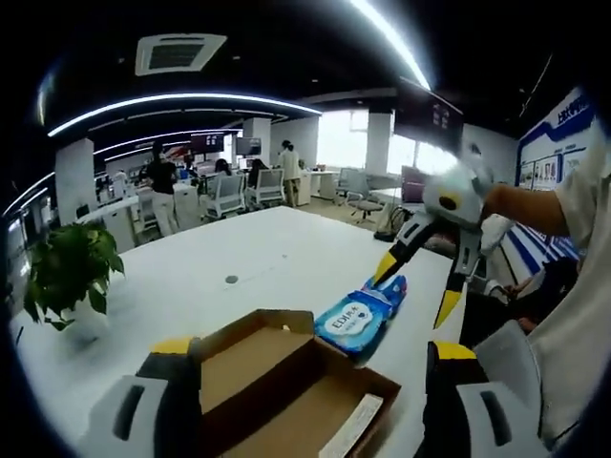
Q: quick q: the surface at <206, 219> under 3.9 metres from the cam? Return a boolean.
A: True
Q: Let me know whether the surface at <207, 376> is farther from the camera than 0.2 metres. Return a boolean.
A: True
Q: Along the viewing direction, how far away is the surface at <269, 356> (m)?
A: About 0.261 metres
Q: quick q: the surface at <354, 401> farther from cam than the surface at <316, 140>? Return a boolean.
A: False
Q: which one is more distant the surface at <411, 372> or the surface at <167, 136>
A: The surface at <167, 136>
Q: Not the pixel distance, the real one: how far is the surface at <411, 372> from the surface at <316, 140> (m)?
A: About 5.625 metres
